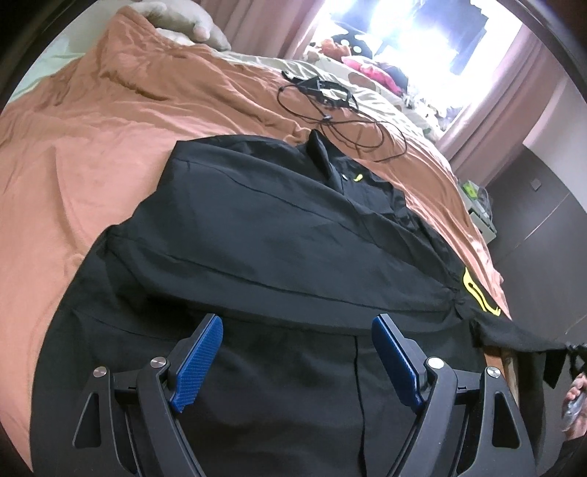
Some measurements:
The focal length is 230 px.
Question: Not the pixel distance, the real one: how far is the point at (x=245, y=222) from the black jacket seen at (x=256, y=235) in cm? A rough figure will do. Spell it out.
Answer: two centimetres

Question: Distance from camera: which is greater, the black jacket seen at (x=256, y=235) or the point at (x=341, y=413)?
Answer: the black jacket seen at (x=256, y=235)

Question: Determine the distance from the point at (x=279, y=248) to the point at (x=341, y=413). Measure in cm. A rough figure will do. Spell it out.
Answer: sixteen centimetres

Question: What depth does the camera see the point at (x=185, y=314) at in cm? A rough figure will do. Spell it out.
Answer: sixteen centimetres

